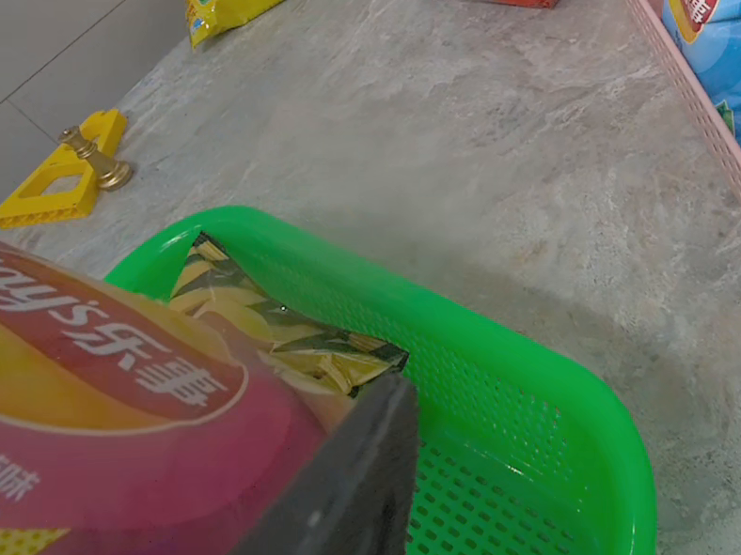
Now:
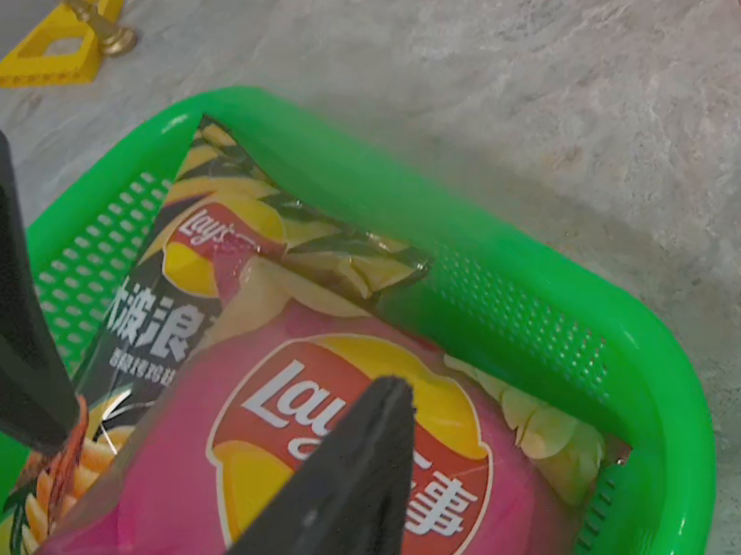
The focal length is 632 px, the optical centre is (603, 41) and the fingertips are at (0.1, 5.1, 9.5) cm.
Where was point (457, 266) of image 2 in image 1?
[429, 356]
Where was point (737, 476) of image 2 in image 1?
[697, 542]
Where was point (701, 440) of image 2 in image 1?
[646, 495]
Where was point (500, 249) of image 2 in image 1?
[470, 336]
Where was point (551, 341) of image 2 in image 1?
[514, 420]
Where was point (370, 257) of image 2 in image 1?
[350, 354]
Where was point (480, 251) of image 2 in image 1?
[451, 339]
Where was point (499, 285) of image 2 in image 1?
[468, 371]
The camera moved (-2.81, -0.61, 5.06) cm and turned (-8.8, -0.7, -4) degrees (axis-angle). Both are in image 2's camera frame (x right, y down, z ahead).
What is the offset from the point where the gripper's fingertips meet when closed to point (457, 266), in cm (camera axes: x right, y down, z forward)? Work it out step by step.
Match in image 1: (429, 356)
Lens distortion: small, but non-square pixels can throw off triangulation
Depth: about 32.2 cm
Right of the camera: about -7.4 cm
Down from the camera: about 10.6 cm
From the fingertips = (right, down, depth) - fingertips = (-7.4, 10.6, 32.2) - (0.1, 5.1, 9.5) = (-7.5, 5.5, 22.7) cm
Would the fingertips close on that exact spot? no
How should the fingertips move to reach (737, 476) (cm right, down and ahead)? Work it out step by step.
Match in image 1: (697, 542)
Lens distortion: small
Corrected for the turn = (697, 542) rotated by (8.8, 0.7, 4) degrees = (667, 406)
Parallax in x = 667 - 737 = -70 px
Pixels from centre = 667 - 603 = 64 px
Depth = (focal length * move right - pixels from centre * move ahead) / parallax = (632 * (-2.81) - 64 * 5.06) / (-70) = (-1775.92 - 323.84) / (-70) = -2099.76 / (-70) = 30.0 cm
Right of the camera: about 6.4 cm
Down from the camera: about 19.3 cm
From the fingertips = (right, down, depth) - fingertips = (6.4, 19.3, 30.0) - (0.1, 5.1, 9.5) = (6.3, 14.2, 20.5) cm
Would the fingertips close on that exact spot? no
